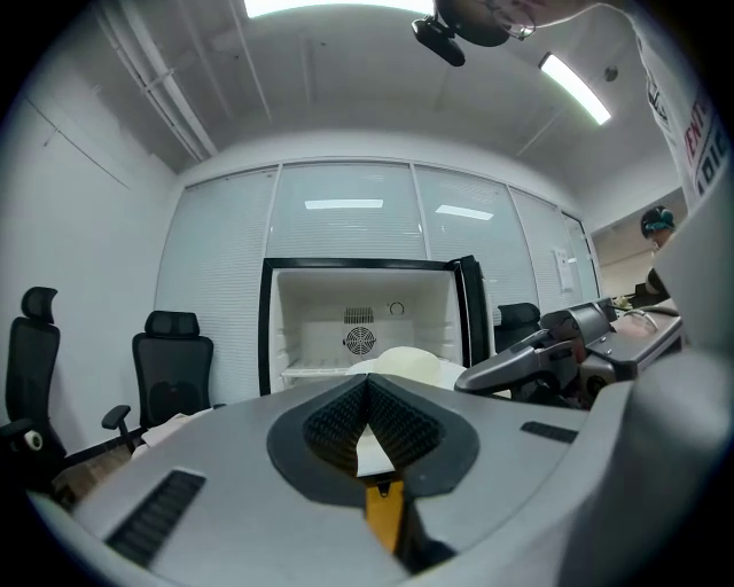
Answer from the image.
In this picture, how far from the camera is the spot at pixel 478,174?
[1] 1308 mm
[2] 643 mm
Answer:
1
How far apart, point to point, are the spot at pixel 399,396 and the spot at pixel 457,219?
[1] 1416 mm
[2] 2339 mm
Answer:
1
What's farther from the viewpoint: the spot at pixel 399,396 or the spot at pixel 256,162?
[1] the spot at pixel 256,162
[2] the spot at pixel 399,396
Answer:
1
